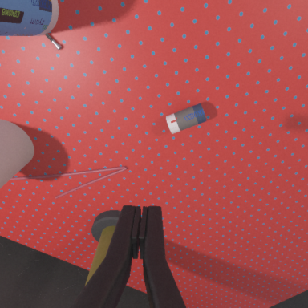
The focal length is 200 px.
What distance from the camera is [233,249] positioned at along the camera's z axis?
43.4 centimetres

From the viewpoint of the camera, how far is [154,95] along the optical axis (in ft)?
0.901

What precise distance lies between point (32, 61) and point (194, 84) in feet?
0.685

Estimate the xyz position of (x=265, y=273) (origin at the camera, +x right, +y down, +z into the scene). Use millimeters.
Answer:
(270, 289, 475)

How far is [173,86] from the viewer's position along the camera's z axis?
0.268m

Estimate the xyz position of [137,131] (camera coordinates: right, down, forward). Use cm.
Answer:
(-2.4, -3.4, 30.3)

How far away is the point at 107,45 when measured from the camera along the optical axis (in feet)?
0.813

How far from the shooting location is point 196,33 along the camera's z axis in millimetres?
236

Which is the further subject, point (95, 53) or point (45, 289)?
point (45, 289)

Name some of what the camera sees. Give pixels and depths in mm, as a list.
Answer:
- battery [186, 118]: 263 mm
- bolt [54, 42]: 244 mm

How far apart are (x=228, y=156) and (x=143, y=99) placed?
0.162m

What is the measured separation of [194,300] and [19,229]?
47.7 cm

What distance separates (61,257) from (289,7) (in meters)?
0.596

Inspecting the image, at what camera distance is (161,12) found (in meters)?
0.228

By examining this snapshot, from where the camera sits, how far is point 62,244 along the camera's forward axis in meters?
0.446

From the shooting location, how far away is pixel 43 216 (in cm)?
40.2

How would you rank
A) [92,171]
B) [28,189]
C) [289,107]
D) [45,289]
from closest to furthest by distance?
1. [289,107]
2. [92,171]
3. [28,189]
4. [45,289]

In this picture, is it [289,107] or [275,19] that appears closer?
[275,19]
